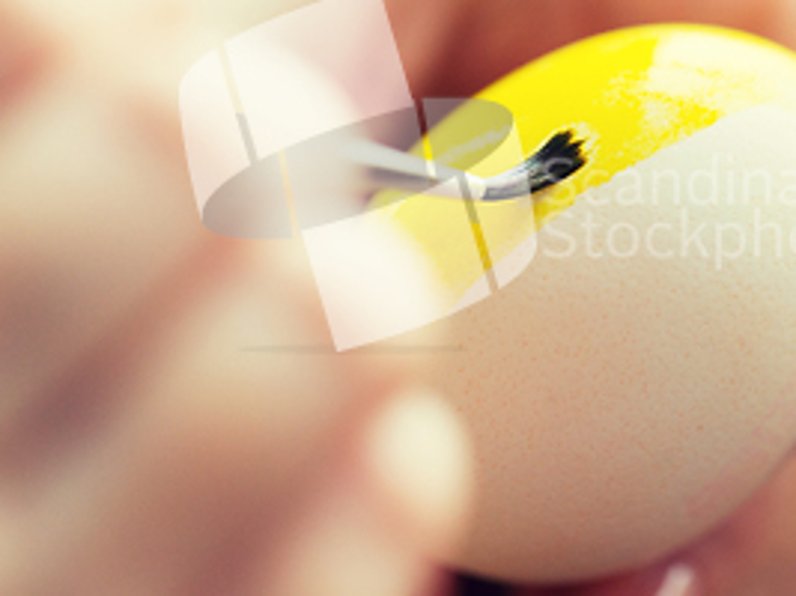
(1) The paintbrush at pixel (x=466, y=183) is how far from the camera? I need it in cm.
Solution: 11.1 centimeters
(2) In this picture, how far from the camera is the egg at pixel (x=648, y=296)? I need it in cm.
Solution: 11.8 centimeters
